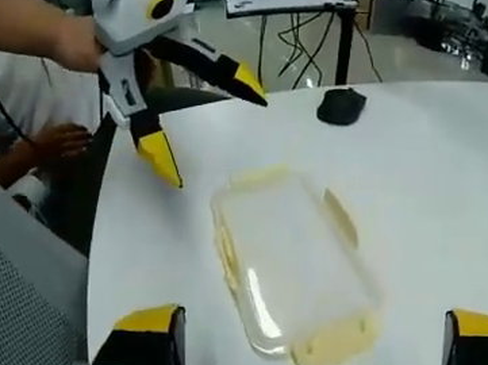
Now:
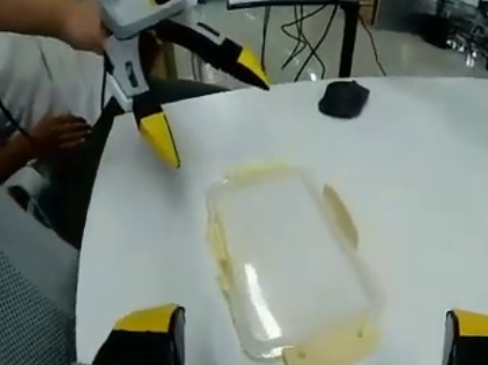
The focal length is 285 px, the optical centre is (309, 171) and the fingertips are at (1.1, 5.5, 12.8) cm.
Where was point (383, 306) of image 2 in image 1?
[383, 302]
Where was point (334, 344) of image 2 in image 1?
[339, 338]
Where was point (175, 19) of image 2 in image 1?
[170, 36]
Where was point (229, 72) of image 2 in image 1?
[226, 89]
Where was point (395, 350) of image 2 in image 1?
[397, 344]
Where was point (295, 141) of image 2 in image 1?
[294, 148]
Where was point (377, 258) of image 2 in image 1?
[377, 258]
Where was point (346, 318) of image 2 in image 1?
[347, 315]
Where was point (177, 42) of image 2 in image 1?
[173, 60]
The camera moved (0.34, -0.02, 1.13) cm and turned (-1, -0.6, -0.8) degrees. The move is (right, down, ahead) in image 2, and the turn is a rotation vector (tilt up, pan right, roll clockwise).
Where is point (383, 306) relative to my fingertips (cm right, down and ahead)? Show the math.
Same point in image 1: (383, 302)
Lens distortion: too large to triangulate
Depth by eye ≈ 19.5 cm
Right of the camera ≈ 5.6 cm
Down from the camera ≈ 10.2 cm
From the fingertips = (right, down, depth) − fingertips = (5.6, 10.2, 19.5) − (1.1, 5.5, 12.8) = (4.5, 4.7, 6.7) cm
If I closed now, would that point be between the fingertips? no
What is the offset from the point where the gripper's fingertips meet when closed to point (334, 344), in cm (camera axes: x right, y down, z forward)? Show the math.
Same point in image 1: (339, 338)
Lens distortion: too large to triangulate
Depth by eye ≈ 17.2 cm
Right of the camera ≈ 1.7 cm
Down from the camera ≈ 12.0 cm
From the fingertips = (right, down, depth) − fingertips = (1.7, 12.0, 17.2) − (1.1, 5.5, 12.8) = (0.6, 6.5, 4.4) cm
If I closed now, would that point be between the fingertips? no
